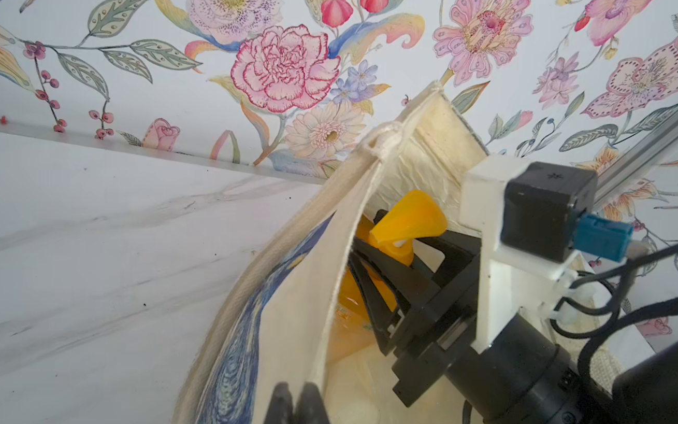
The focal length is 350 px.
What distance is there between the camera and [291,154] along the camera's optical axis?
2.002 feet

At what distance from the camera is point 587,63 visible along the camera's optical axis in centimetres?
63.0

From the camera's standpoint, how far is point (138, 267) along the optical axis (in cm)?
38.8

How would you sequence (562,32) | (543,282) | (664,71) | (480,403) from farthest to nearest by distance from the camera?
1. (664,71)
2. (562,32)
3. (480,403)
4. (543,282)

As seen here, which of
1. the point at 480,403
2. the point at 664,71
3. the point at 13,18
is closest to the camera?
the point at 480,403

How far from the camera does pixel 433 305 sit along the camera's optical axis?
0.655 feet

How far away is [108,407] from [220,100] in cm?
38.6

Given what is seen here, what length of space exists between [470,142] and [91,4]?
441mm

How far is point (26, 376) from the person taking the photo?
283mm

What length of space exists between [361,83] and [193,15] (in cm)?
25.7

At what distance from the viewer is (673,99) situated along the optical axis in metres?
0.730

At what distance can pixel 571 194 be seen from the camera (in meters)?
0.148

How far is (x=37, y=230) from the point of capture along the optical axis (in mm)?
361

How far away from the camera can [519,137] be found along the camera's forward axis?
0.724 m

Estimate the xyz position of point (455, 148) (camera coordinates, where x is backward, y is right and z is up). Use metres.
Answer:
(-0.238, 0.074, 0.039)

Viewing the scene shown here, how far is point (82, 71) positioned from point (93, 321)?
307 millimetres

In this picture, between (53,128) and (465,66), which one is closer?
(53,128)

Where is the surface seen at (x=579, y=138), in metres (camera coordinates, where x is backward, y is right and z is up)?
(-0.761, 0.474, 0.138)

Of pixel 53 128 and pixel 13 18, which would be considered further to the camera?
pixel 53 128

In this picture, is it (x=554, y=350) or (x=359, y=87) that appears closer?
(x=554, y=350)

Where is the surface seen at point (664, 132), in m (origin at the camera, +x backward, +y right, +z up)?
(-0.763, 0.630, 0.145)

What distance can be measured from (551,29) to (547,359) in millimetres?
541

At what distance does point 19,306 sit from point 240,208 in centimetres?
27.6
